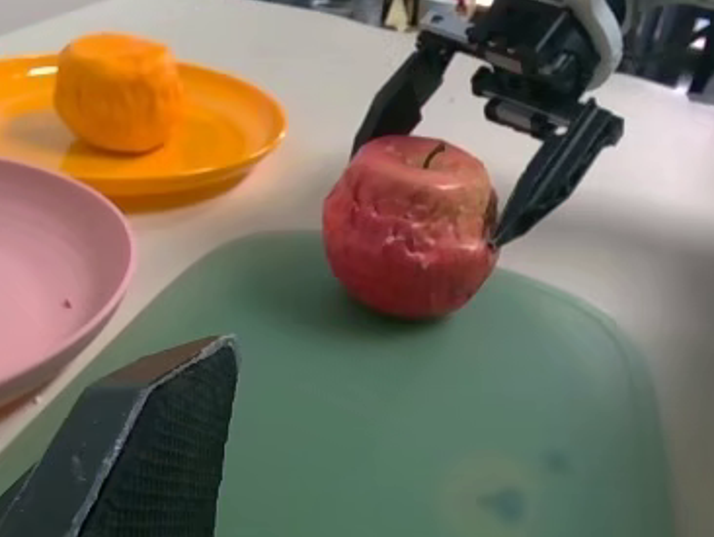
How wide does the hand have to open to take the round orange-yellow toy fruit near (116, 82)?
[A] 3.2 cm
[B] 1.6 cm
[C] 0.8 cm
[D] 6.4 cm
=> [D] 6.4 cm
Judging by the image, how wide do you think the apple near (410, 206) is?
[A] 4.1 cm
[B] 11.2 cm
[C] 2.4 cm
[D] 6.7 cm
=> [D] 6.7 cm
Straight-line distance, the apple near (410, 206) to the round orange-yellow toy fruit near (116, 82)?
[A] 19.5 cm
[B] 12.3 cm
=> [A] 19.5 cm
